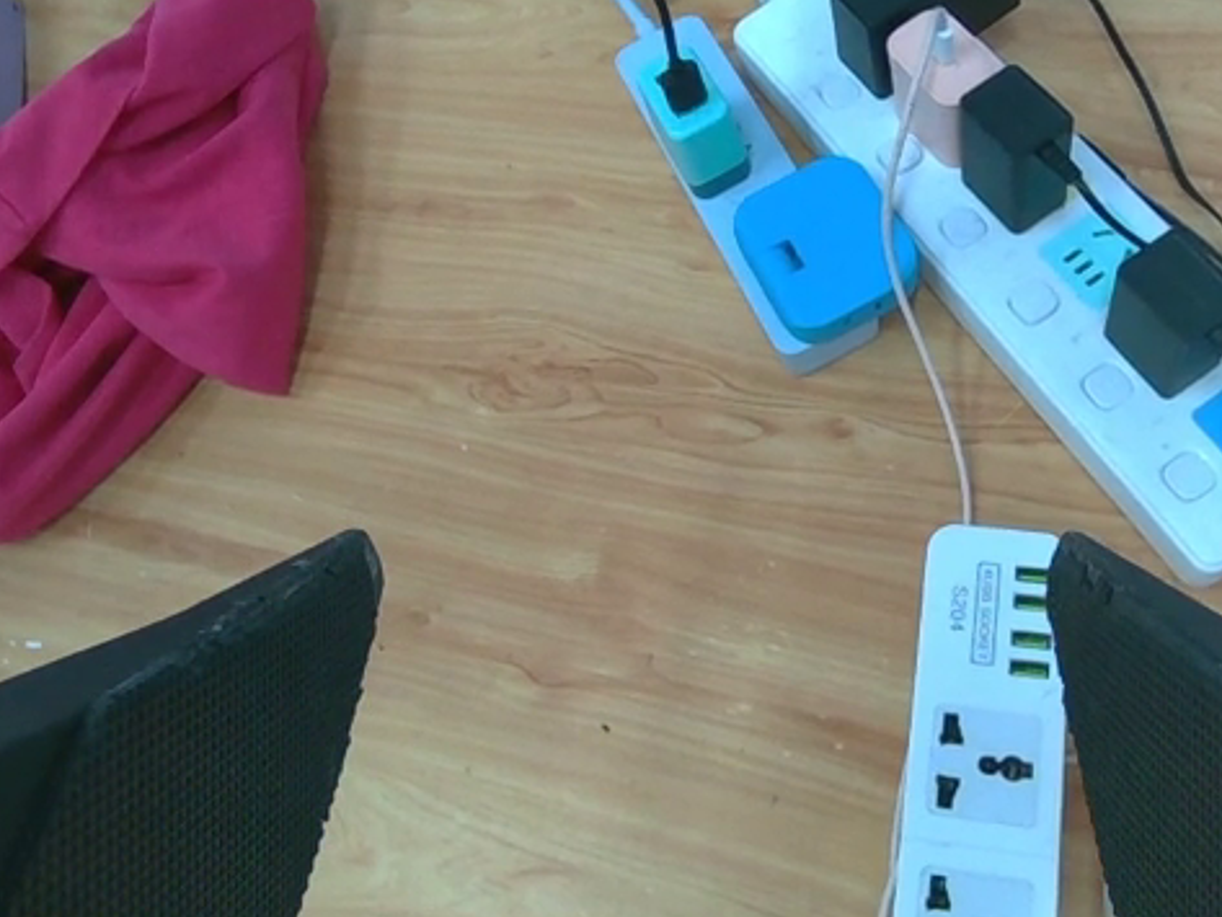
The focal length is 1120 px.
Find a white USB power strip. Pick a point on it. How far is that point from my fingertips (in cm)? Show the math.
Where the fingertips would meet: at (710, 556), depth ~ 14.9 cm
White USB power strip: at (988, 727), depth ~ 35.6 cm
Forward = object depth - fingertip depth = 35.6 - 14.9 = 20.7 cm
Right of the fingertips ~ 8.1 cm
Down from the fingertips ~ 8.2 cm
Distance = sqrt(forward**2 + right**2 + down**2) = sqrt(20.7**2 + 8.1**2 + 8.2**2) = 23.7 cm
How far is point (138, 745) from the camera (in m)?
0.092
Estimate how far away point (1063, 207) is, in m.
0.424
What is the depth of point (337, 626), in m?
0.133
